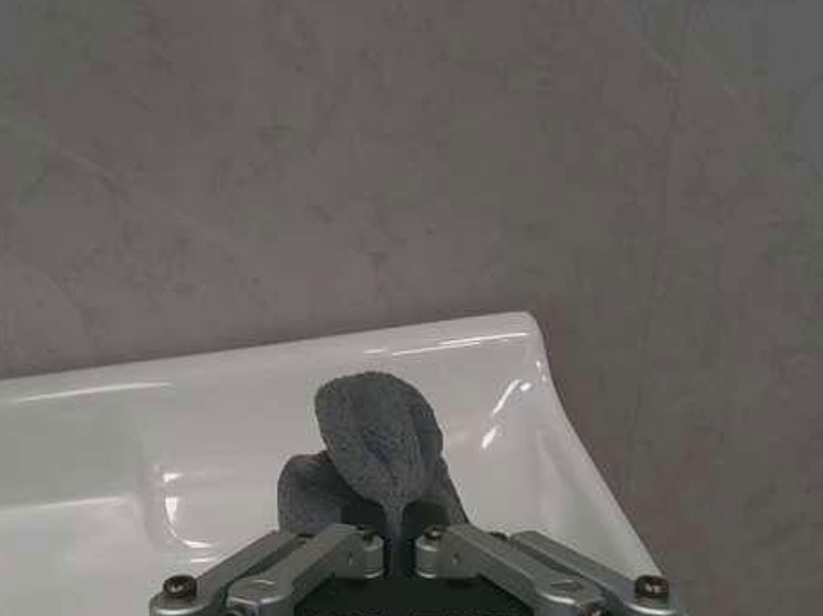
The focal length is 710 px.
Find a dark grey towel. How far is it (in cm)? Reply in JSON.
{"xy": [382, 434], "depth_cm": 20.7}
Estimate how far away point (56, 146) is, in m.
0.329
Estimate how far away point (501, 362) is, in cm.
37.6
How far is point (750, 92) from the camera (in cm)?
35.8
